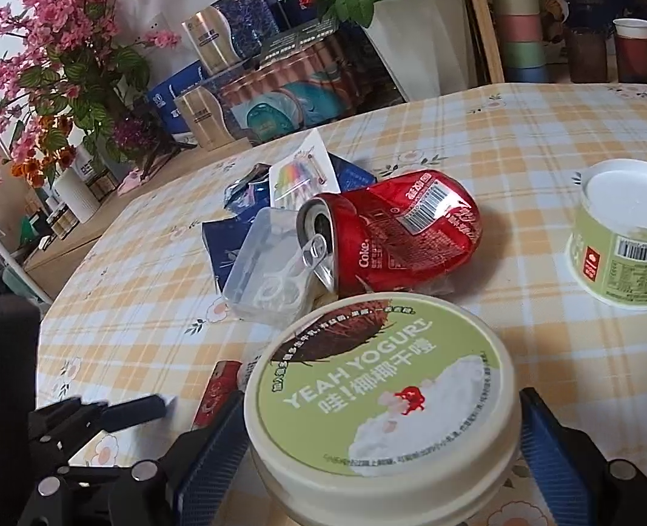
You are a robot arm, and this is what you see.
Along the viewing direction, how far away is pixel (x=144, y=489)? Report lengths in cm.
Around 6.6 cm.

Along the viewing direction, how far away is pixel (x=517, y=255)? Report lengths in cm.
Around 21.7 cm.

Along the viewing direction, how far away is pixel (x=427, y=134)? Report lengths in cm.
Around 39.7 cm.

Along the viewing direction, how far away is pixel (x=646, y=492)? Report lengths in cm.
Around 4.6 cm.

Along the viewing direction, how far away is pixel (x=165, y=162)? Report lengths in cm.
Around 105.4 cm.

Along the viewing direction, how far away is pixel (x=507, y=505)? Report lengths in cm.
Around 11.9 cm.

